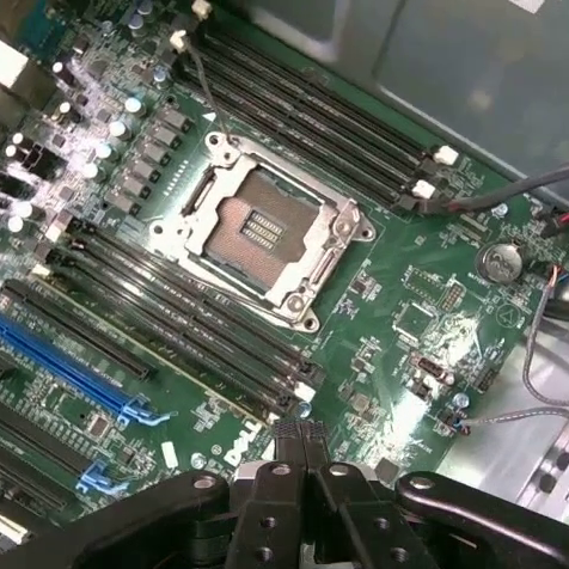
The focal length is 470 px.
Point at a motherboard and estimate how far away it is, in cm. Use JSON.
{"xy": [181, 269], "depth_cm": 24.9}
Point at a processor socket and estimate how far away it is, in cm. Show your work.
Location: (263, 232)
Opposite edges: (195, 190), (331, 272)
Size in pixels = sqrt((331 - 195)**2 + (272 - 190)**2) = 159 px
Actual size ~ 8.3 cm
Distance = focal length * actual size / size in pixels = 470 * 8.3 / 159 = 24.5 cm
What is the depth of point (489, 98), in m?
0.198
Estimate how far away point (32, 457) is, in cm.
25.2
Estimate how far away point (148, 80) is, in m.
0.251
